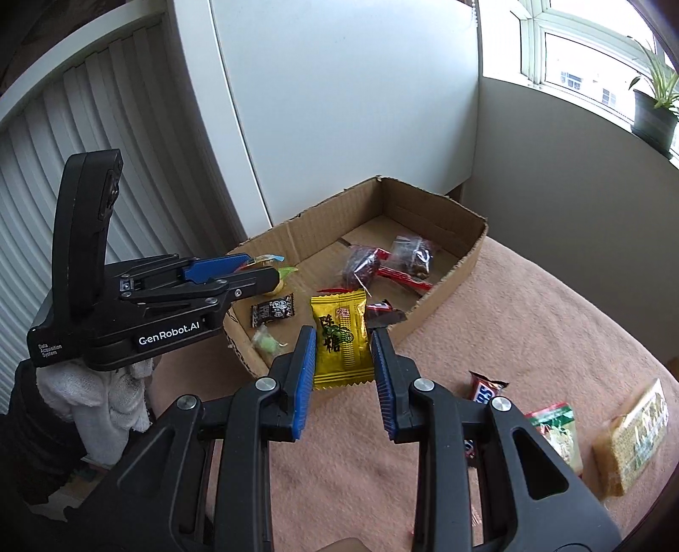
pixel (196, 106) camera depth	19 centimetres
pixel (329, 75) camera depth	27 centimetres
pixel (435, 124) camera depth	46 centimetres
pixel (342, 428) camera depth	18 centimetres
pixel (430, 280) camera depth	27 centimetres
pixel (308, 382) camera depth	9 centimetres
